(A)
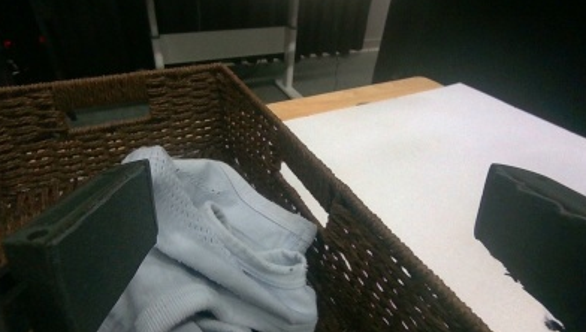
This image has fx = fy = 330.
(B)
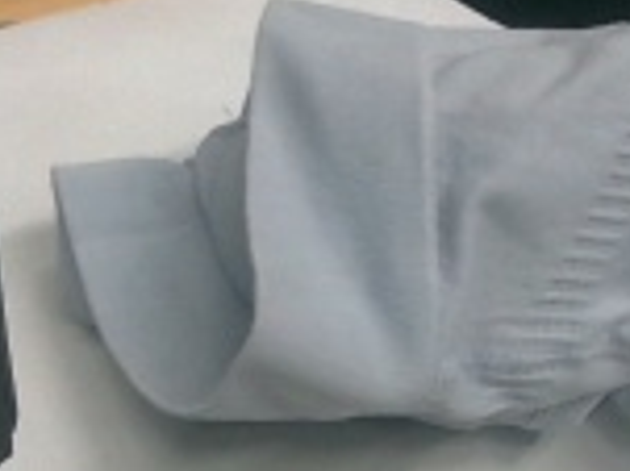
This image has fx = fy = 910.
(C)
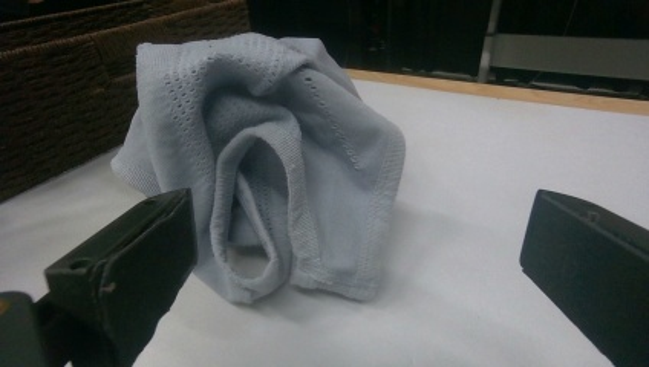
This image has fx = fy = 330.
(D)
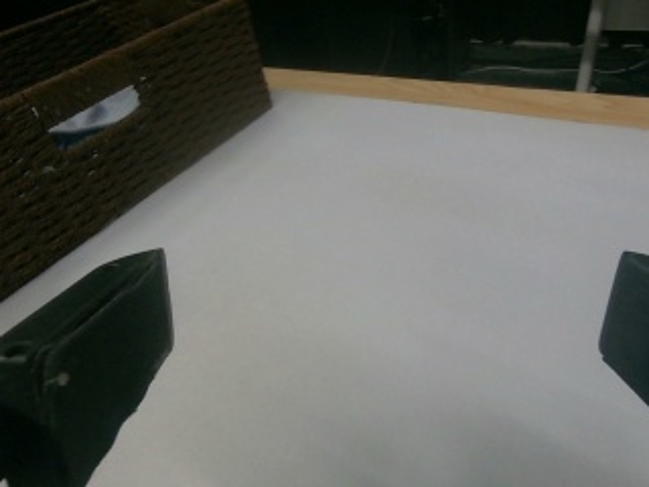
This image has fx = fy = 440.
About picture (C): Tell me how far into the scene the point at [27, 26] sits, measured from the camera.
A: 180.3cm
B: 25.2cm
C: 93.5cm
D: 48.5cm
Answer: D
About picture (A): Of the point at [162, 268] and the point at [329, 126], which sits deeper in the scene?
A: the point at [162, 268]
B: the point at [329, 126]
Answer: B
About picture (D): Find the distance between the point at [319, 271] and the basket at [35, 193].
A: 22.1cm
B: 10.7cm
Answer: A
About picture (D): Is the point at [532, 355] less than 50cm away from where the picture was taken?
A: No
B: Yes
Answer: B
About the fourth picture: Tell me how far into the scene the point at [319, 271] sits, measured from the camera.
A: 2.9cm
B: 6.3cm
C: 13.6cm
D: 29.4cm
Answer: D
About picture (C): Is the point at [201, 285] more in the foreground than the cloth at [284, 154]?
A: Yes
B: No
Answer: B
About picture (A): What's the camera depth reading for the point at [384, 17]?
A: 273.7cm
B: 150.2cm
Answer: A
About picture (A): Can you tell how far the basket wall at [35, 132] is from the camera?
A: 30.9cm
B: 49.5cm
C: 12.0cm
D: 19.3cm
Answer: A
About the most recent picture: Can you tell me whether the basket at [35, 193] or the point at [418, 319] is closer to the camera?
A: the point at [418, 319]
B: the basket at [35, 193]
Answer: A
